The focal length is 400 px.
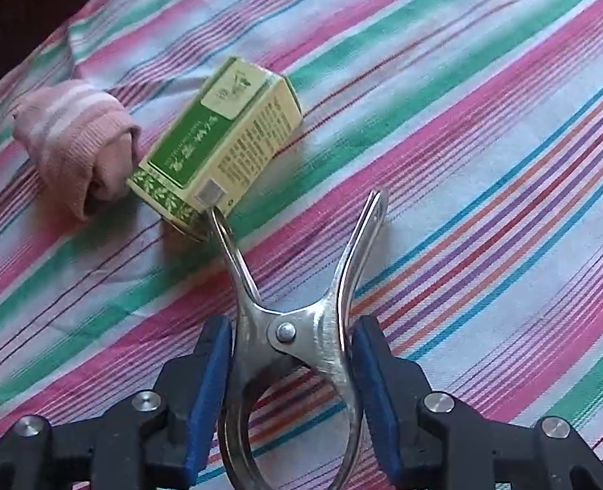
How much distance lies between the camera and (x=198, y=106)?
159 mm

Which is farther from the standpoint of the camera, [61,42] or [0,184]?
[61,42]

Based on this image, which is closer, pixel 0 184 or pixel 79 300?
pixel 79 300

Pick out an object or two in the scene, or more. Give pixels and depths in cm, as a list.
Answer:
- metal spring clip (292, 349): 12.0 cm
- rolled pink striped sock (80, 147): 17.0 cm

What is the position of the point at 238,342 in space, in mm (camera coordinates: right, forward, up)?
(-20, 124, -31)

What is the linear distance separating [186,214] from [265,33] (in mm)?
120

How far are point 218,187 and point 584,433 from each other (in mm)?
177

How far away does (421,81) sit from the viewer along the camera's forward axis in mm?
170

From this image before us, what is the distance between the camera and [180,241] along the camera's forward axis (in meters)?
0.176

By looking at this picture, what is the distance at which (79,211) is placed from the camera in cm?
18.3

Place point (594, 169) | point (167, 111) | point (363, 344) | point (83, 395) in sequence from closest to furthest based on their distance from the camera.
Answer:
point (363, 344) → point (594, 169) → point (83, 395) → point (167, 111)

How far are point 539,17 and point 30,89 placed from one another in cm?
35.6

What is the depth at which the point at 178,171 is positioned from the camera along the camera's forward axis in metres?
0.152

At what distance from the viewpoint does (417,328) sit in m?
0.142

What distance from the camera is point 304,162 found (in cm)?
17.2

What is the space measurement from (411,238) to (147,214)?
4.84 inches

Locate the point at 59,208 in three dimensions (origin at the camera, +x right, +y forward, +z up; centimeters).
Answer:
(-14.0, 20.1, 1.9)

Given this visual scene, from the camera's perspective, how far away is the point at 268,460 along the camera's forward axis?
13.9 cm
